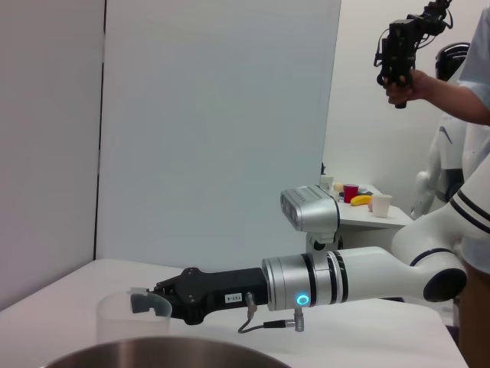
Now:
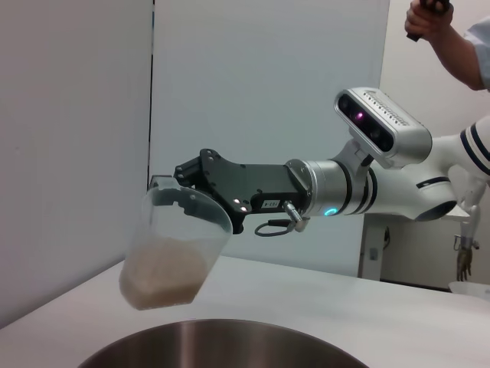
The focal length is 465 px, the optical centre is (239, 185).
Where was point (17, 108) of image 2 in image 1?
out of view
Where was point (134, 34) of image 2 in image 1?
[84, 40]
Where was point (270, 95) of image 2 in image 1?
[223, 106]
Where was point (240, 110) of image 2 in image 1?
[193, 121]
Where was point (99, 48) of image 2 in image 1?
[46, 54]
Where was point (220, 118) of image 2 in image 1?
[173, 128]
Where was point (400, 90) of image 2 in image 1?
[354, 103]
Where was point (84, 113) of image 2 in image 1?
[28, 121]
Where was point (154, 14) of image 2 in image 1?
[105, 21]
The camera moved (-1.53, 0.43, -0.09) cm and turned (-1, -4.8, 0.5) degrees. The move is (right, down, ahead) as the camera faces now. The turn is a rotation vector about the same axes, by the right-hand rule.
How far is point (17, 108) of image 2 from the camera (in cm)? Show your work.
Match in image 1: out of view, so can't triangulate
Depth: about 55.3 cm
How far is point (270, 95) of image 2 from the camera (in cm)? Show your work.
Match in image 1: (223, 106)
Lens distortion: small
Corrected for the turn = (223, 106) rotated by (1, 4.8, -0.5) degrees = (261, 98)
Shift in x = 261 - 270 = -9 px, too small to triangulate
Depth: about 81.7 cm
